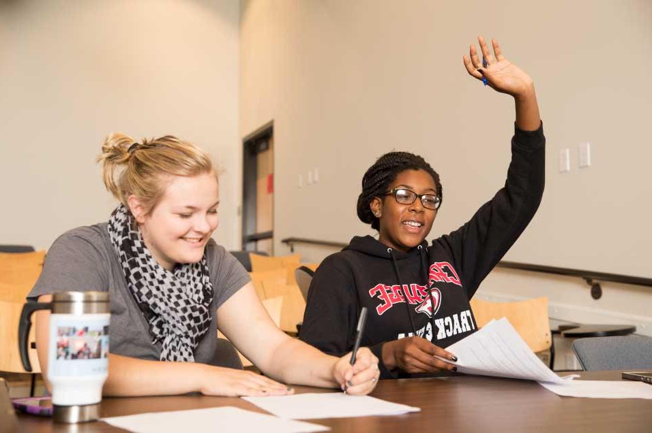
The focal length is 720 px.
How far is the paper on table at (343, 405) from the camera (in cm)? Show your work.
Edge pixels: (244, 398), (420, 410)
True span ≈ 26.9 cm
Span in the image = √((420 - 244)² + (410 - 398)²) = 176 px
Depth = focal length × true span / span in the image = 720 × 26.9 / 176 = 110.0 cm
